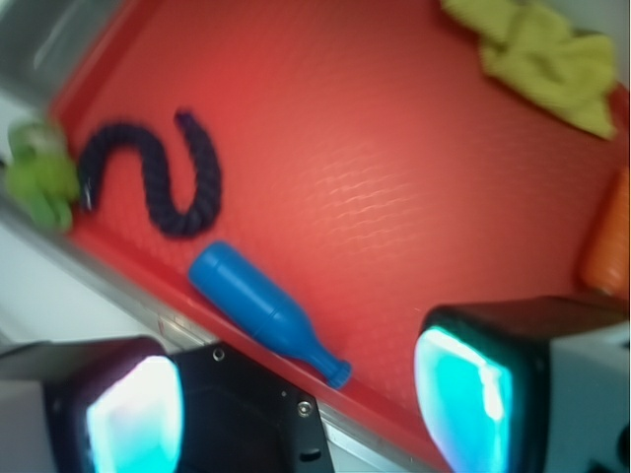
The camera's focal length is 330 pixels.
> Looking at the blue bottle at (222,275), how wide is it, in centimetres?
Just about 3.0 cm.
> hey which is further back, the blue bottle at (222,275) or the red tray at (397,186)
The red tray is more distant.
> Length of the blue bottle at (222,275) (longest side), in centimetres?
Around 10.4 cm, longest side.
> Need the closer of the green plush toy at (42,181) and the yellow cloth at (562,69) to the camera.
The green plush toy, I think.
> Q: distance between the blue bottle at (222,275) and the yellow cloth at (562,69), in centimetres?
It comes to 25.3 cm.
